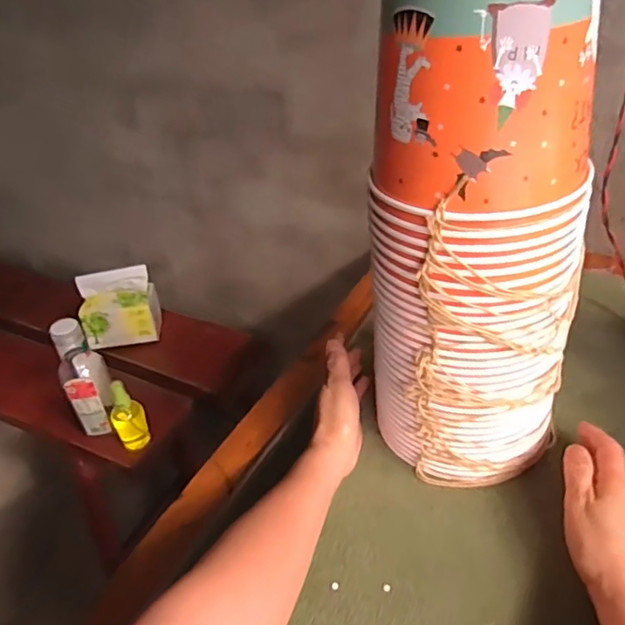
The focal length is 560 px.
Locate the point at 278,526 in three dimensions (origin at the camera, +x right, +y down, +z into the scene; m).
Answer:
(-0.024, 0.150, 0.392)

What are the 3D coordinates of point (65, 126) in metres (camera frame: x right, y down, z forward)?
(-0.626, -0.473, 1.420)

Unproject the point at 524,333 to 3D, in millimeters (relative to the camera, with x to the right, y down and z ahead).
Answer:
(159, 16, 420)

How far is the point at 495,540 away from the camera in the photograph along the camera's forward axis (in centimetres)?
45.4

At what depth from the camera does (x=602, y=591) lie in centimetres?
37.3

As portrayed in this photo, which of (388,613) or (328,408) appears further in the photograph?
(328,408)

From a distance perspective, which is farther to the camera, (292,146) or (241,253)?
(241,253)

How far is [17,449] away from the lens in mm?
1489

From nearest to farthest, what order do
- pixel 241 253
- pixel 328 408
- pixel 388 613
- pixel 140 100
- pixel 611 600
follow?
pixel 611 600
pixel 388 613
pixel 328 408
pixel 140 100
pixel 241 253

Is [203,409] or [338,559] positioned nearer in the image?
[338,559]

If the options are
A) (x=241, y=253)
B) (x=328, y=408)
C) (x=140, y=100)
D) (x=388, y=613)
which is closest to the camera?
(x=388, y=613)

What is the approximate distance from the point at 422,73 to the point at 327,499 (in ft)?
1.069

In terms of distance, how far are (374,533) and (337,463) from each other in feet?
0.219

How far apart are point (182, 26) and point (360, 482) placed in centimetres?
80.6

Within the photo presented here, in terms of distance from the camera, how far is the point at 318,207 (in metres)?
1.063

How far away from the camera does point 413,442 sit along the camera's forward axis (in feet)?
1.643

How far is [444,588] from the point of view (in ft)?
1.414

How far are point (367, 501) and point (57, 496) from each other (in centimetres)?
106.9

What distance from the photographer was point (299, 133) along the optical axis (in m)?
0.974

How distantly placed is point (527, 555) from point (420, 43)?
0.381 meters

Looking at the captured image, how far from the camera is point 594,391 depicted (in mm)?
569

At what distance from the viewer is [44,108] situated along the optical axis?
4.428ft

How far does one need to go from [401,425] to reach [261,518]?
0.553 ft
